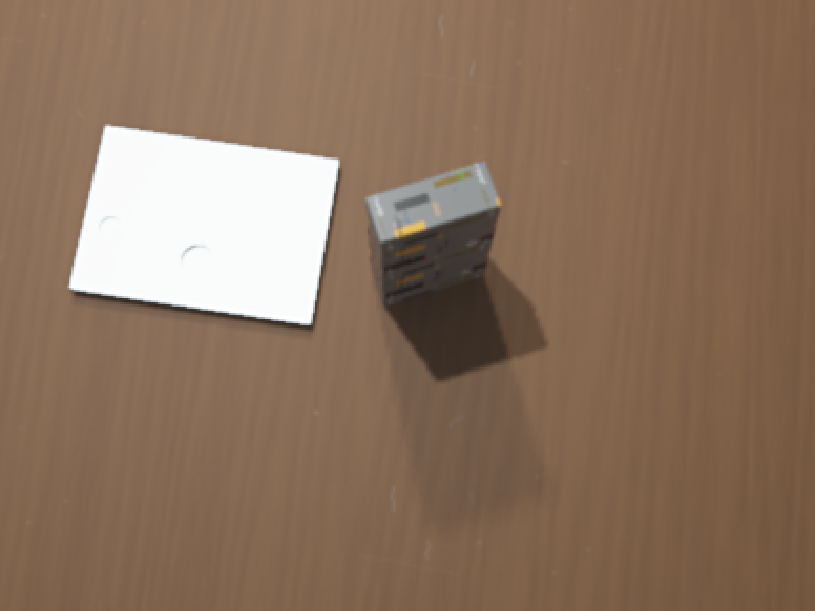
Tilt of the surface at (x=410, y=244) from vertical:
1°
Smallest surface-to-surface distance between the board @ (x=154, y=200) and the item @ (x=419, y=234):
0.034 m
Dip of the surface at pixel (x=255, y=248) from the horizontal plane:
0°
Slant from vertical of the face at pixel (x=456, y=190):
90°
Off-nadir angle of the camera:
15°
